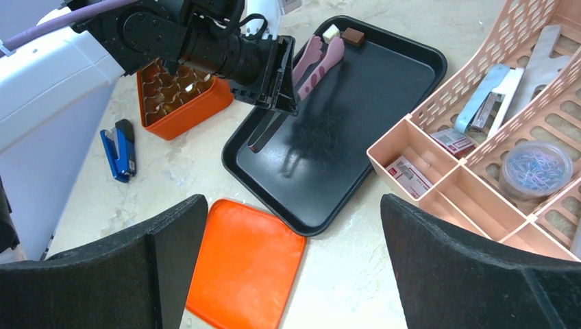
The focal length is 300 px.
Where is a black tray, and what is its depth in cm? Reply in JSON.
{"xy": [303, 175], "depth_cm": 48.1}
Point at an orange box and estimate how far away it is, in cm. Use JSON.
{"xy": [212, 101], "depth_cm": 56.3}
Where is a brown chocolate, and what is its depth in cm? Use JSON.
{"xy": [353, 37], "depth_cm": 51.0}
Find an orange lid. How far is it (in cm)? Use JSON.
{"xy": [251, 249], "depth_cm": 47.1}
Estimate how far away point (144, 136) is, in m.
0.662
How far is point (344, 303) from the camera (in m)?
0.398
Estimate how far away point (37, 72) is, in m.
0.247
